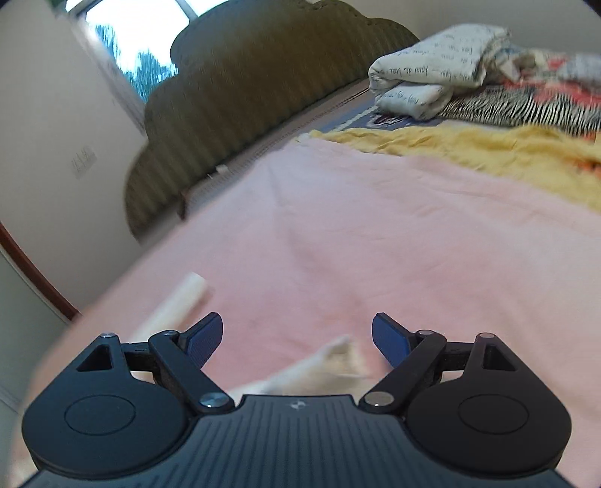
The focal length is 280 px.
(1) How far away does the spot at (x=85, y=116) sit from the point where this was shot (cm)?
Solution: I'd say 100.7 centimeters.
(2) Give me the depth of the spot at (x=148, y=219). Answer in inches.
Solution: Somewhere near 51.5 inches.
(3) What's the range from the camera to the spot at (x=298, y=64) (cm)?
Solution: Around 124.0 centimeters.
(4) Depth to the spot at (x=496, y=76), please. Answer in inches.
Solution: 17.1 inches from the camera.
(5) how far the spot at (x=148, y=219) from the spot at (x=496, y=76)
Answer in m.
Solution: Roughly 1.546 meters in a straight line.
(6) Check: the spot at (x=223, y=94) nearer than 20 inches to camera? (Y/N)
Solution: N
